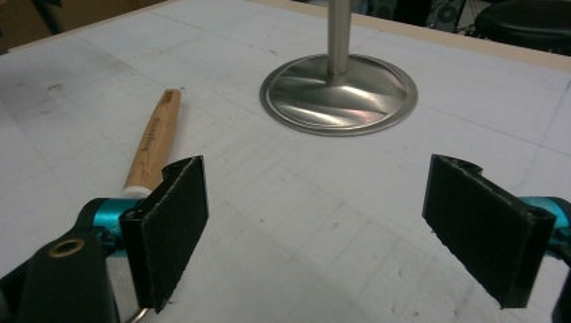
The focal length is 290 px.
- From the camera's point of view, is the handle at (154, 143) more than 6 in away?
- Yes
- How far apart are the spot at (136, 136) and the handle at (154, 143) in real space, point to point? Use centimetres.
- 5.1 cm or so.
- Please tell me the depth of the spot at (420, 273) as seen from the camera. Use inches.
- Estimated at 5.9 in.
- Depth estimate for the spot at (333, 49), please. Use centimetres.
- Around 25.3 cm.
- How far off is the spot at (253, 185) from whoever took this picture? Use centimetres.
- About 20.1 cm from the camera.
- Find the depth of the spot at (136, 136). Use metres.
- I'd estimate 0.252 m.
